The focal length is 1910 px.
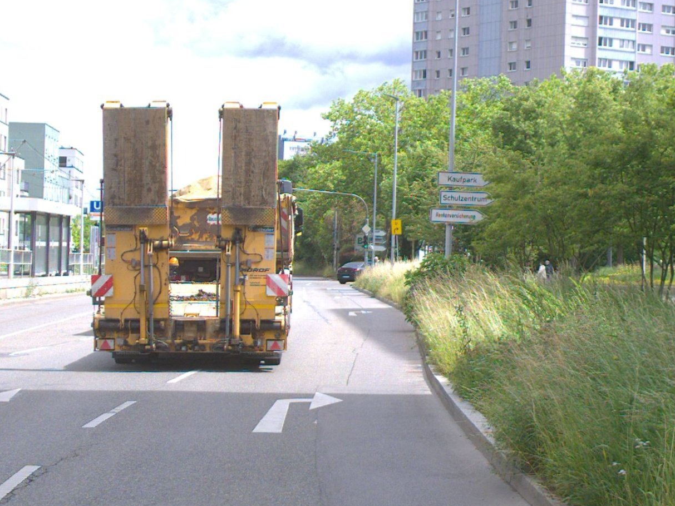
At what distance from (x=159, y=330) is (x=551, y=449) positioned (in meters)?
12.6

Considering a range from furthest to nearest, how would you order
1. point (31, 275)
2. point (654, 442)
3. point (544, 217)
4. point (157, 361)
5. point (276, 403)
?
point (31, 275)
point (544, 217)
point (157, 361)
point (276, 403)
point (654, 442)

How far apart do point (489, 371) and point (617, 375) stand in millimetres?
7952

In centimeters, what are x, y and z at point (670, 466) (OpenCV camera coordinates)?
(173, 110, 995)

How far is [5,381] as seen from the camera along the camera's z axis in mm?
22647

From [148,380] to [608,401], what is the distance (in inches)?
515

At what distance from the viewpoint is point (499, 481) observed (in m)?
13.2

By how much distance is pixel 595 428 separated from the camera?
10588 mm

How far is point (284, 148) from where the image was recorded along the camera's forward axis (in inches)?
953

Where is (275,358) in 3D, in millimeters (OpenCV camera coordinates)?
(-845, 1424, 25793)

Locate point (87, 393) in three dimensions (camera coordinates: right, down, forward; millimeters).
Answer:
(-2737, 1528, 20777)

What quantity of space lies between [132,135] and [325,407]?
20.1ft

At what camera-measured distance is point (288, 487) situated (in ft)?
41.7

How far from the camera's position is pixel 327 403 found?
64.7 ft

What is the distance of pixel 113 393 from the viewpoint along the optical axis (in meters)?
21.0

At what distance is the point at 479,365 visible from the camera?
1914cm

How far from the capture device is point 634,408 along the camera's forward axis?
10690mm

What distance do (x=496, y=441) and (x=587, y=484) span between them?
13.5ft

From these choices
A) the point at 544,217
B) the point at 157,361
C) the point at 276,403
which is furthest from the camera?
the point at 544,217

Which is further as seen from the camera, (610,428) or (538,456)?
(538,456)

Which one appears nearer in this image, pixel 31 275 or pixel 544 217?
pixel 544 217

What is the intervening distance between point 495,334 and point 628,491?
38.0ft

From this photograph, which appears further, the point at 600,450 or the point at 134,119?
the point at 134,119
